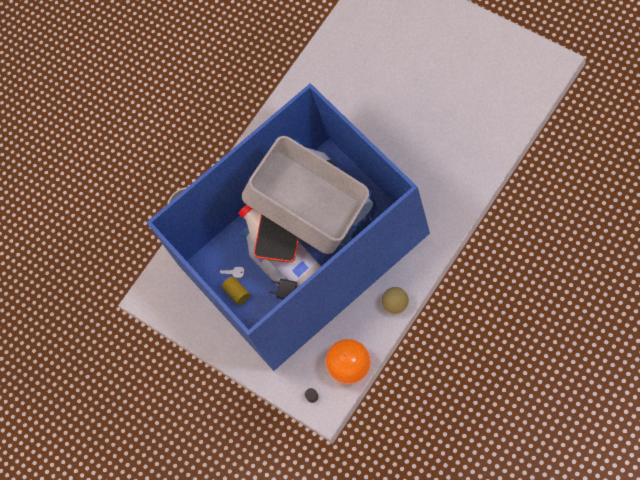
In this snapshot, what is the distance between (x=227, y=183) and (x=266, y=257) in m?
0.18

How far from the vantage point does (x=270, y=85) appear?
150.71 inches

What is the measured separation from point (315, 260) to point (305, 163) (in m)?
0.18

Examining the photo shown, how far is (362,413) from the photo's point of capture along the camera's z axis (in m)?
3.44

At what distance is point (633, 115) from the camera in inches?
142.10

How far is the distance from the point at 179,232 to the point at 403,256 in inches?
16.91

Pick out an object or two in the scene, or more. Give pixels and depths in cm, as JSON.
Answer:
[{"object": "plug", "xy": [284, 288], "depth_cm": 258.0}, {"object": "cylinder", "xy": [235, 290], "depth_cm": 268.7}]

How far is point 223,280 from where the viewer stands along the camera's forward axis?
2.73 meters

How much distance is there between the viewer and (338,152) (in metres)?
2.79

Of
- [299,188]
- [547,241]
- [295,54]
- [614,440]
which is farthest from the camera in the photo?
[295,54]

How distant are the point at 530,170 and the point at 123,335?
3.709 ft

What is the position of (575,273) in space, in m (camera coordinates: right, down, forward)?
(0.633, 0.083, 3.478)

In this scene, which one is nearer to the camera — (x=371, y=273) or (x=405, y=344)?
(x=371, y=273)

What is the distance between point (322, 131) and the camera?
9.086ft

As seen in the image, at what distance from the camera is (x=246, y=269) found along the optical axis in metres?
2.73

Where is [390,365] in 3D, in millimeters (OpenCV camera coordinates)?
(174, 310, 3472)

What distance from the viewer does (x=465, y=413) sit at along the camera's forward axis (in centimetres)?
339.4

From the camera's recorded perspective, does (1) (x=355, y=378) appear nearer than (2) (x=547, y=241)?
Yes
